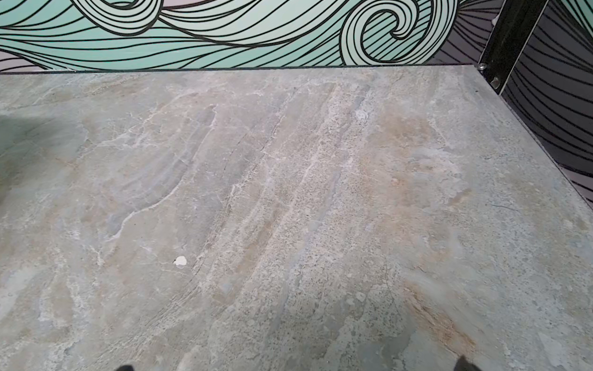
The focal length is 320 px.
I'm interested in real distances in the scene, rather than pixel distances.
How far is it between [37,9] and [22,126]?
171 mm

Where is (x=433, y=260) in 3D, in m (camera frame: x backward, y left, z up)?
(-0.230, -0.099, -0.051)

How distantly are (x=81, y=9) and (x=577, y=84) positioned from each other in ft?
1.84

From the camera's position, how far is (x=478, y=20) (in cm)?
42.7

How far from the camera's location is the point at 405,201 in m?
0.27

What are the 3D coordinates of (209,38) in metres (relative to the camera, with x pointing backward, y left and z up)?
(-0.419, 0.114, 0.178)

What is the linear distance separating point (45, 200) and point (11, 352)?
0.368 ft

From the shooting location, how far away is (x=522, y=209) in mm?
271

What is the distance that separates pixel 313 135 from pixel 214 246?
15.0cm

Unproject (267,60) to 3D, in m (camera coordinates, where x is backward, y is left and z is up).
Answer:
(-0.441, 0.040, 0.158)

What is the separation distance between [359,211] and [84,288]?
0.20 meters

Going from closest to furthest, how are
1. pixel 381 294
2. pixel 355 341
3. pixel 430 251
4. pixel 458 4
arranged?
pixel 355 341 → pixel 381 294 → pixel 430 251 → pixel 458 4

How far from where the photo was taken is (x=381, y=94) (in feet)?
1.24

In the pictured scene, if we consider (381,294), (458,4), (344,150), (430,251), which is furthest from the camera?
(458,4)

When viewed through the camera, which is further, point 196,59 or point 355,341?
point 196,59

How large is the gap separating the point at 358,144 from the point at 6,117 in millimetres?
355

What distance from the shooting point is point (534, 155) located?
1.055ft

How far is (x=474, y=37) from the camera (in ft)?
1.45

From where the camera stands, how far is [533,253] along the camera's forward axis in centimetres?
24.1

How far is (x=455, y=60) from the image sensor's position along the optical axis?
45.7cm

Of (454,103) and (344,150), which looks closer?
(344,150)

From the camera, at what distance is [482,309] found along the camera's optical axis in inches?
8.16

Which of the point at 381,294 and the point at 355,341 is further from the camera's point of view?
the point at 381,294
